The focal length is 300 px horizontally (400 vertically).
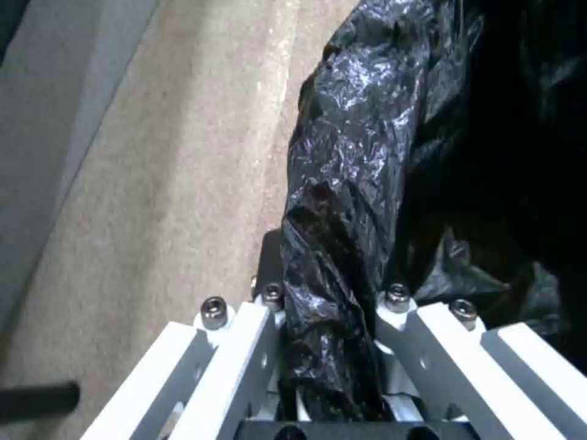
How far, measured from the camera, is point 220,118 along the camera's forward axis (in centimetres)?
43.1

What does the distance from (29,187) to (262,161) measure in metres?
0.301

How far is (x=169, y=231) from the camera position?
393mm

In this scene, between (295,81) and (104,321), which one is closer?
(104,321)

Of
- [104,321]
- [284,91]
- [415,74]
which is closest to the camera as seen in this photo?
[415,74]

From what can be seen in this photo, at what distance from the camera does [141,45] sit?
1.566 ft

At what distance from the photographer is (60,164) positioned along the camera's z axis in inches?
15.71

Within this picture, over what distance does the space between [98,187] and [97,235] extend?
0.173 ft

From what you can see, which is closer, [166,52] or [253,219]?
[253,219]

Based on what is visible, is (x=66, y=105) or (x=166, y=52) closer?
(x=66, y=105)

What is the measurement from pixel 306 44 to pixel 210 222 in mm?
246

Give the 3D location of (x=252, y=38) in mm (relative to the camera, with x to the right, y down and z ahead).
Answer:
(-67, -216, 464)

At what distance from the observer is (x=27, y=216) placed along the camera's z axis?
0.389 meters

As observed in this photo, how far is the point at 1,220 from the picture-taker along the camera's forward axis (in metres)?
0.387

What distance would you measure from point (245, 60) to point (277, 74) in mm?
54

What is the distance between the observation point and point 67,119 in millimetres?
390

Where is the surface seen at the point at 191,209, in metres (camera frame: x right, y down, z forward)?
(-0.138, -0.013, 0.397)

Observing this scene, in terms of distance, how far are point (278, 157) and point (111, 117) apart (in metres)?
0.258

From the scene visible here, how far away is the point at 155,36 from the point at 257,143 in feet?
0.776

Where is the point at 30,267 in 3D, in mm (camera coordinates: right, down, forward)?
(-359, 45, 402)

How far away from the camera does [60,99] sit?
37.5 cm

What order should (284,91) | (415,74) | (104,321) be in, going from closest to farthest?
(415,74), (104,321), (284,91)

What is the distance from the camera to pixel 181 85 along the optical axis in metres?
0.453
